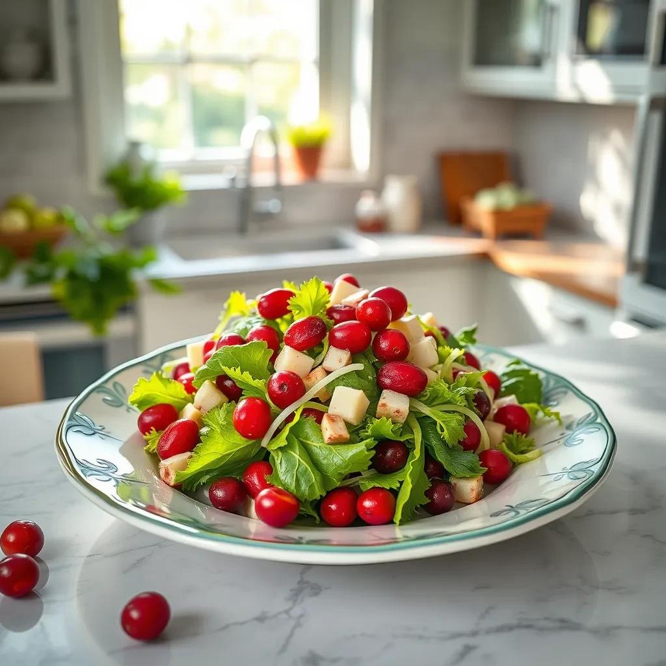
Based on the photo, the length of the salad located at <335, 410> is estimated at 218 mm.
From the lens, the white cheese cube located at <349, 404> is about 644 mm away.
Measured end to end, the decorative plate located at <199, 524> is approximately 260 mm.
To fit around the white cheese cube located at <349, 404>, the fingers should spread 18 mm.
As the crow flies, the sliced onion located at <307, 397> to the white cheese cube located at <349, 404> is 23 mm.
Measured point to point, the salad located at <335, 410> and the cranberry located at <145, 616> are 143 mm apart.
